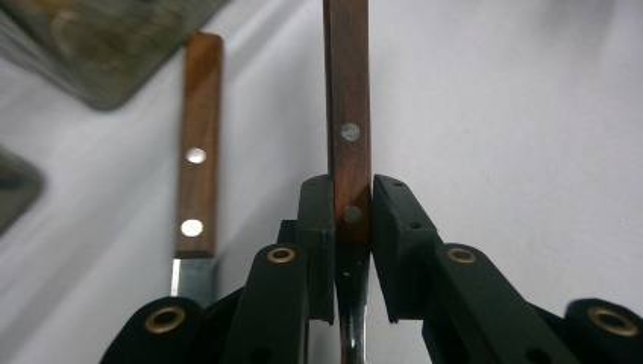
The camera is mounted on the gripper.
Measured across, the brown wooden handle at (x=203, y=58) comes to 0.013 metres.
